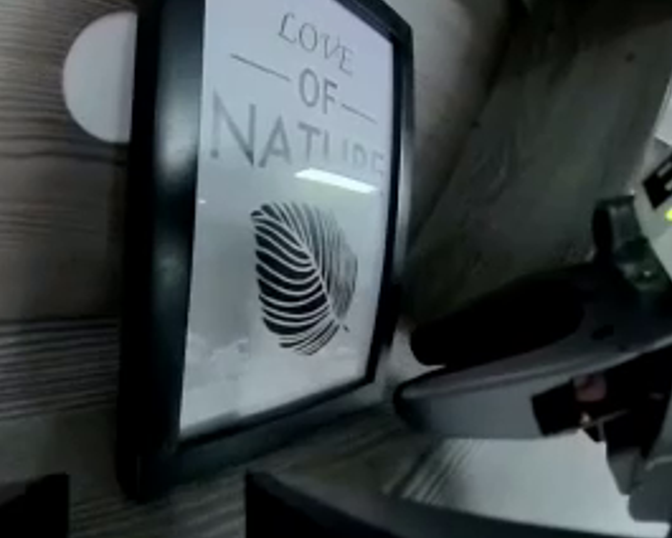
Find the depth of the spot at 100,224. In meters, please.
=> About 0.137 meters.
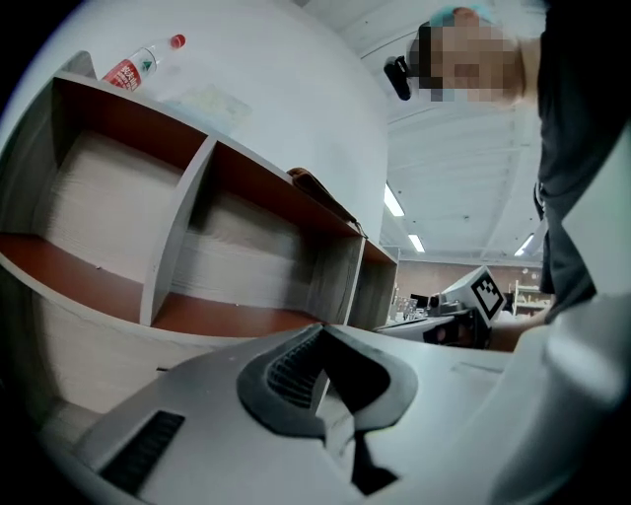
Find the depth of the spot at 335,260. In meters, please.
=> About 0.352 meters.
